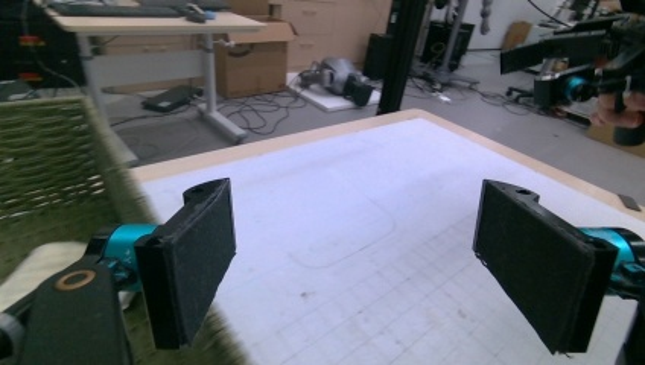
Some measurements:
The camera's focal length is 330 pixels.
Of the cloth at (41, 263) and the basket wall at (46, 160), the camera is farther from the basket wall.
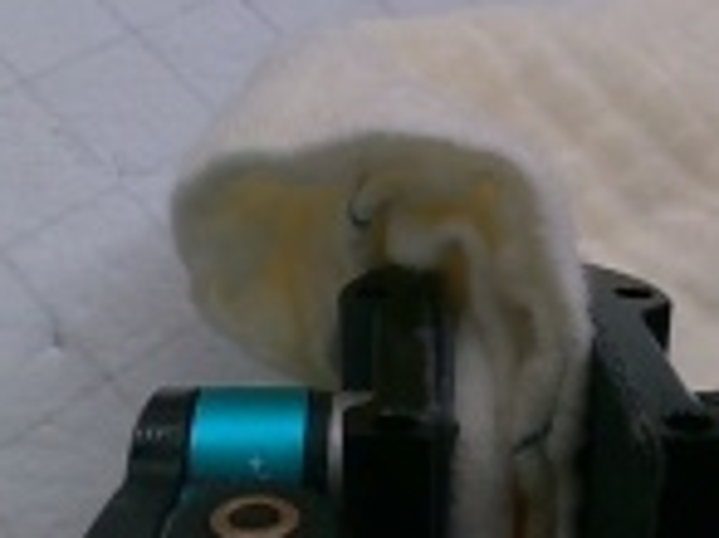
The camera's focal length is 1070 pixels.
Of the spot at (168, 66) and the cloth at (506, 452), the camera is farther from the spot at (168, 66).
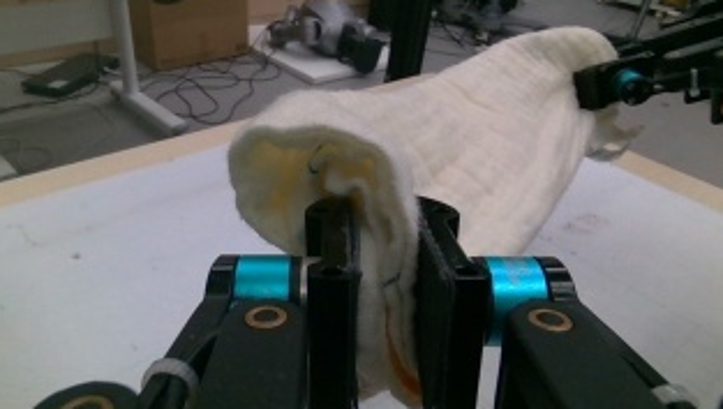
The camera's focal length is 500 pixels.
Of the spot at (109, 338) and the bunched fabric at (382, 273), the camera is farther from the spot at (109, 338).
